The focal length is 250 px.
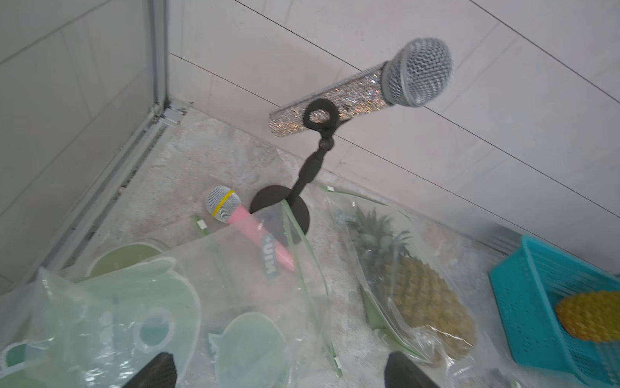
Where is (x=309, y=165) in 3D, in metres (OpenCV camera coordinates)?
(-0.003, -0.035, 0.356)

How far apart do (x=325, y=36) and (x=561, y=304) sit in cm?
76.7

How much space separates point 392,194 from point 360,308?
296 millimetres

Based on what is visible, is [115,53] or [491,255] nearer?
[115,53]

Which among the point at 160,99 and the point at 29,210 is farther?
the point at 160,99

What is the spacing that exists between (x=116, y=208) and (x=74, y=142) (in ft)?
0.311

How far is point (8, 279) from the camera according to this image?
0.852 feet

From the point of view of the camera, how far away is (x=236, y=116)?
1.731 ft

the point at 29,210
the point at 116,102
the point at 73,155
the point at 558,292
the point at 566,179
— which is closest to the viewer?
the point at 29,210

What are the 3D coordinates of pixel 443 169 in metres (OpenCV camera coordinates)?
(0.278, -0.044, 0.575)

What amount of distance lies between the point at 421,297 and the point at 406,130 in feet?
0.962

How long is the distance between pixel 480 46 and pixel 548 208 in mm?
393

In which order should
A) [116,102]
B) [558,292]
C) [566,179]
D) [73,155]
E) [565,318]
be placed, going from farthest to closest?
1. [558,292]
2. [565,318]
3. [566,179]
4. [116,102]
5. [73,155]

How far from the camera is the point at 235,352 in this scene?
305 mm

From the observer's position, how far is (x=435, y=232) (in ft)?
2.045

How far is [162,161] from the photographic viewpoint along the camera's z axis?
0.406 metres

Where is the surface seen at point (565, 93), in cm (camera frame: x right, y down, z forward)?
(39.4, -14.4, 45.8)

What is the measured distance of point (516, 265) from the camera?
56.5cm

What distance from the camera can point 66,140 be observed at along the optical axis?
0.968 ft

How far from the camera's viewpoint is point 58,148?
28.7 cm

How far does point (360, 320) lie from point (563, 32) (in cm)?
47.8

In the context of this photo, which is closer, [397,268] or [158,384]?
[158,384]

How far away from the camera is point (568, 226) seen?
2.094ft
